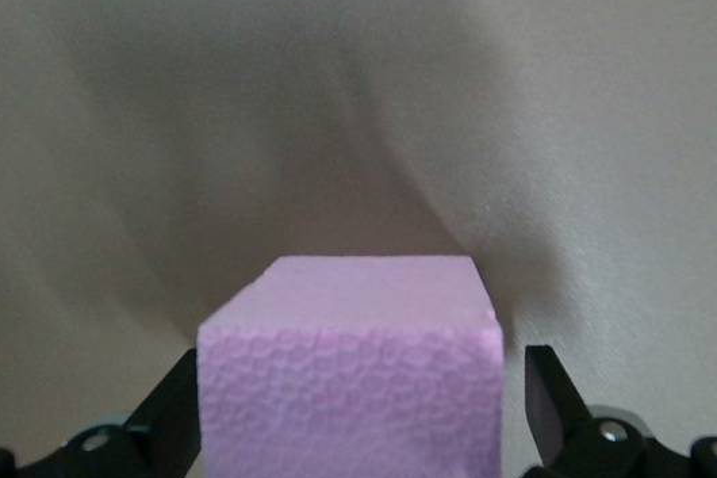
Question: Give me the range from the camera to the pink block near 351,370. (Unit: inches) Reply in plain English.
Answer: The pink block near 351,370 sits about 4.0 in away.

